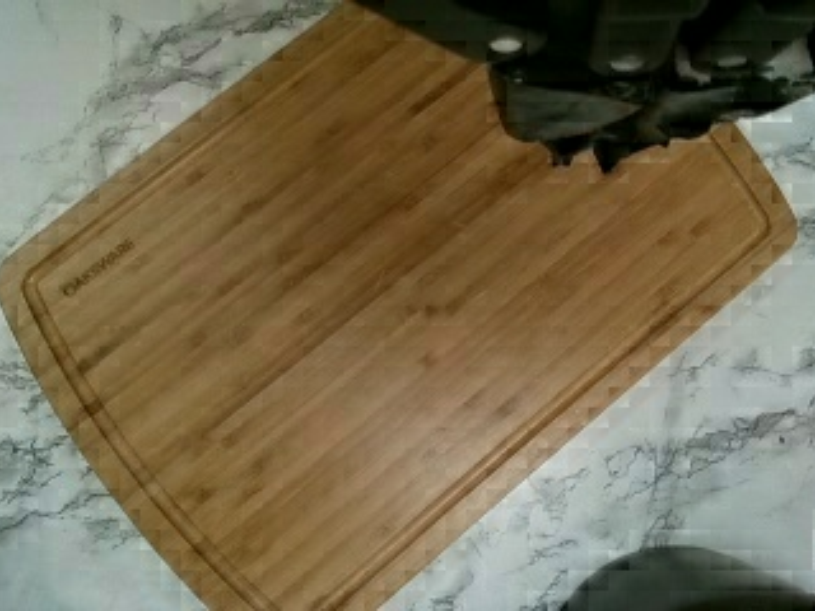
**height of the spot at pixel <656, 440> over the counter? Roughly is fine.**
0 in

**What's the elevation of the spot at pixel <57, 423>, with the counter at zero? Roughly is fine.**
0 in

